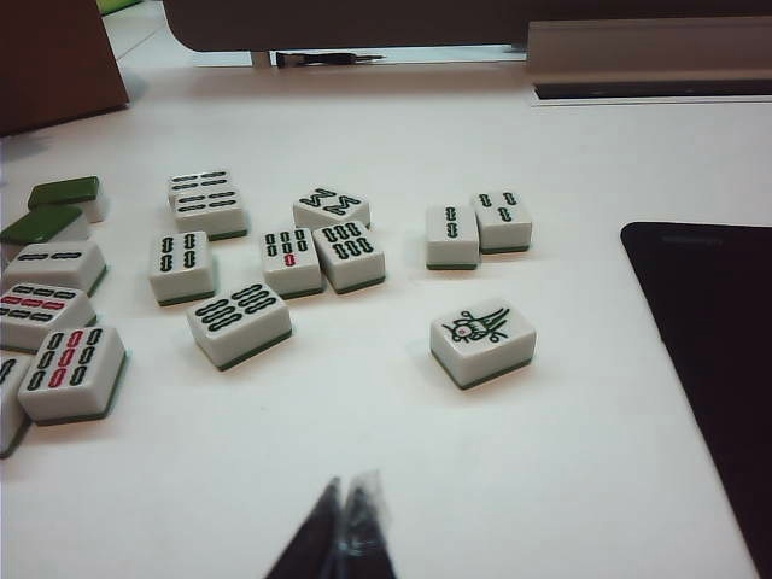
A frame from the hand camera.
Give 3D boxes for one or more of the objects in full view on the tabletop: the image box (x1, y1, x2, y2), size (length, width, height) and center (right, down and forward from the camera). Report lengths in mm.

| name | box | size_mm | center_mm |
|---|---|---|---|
| white mahjong tile | [431, 298, 536, 390] | [45, 32, 23] | [47, 29, 273] |

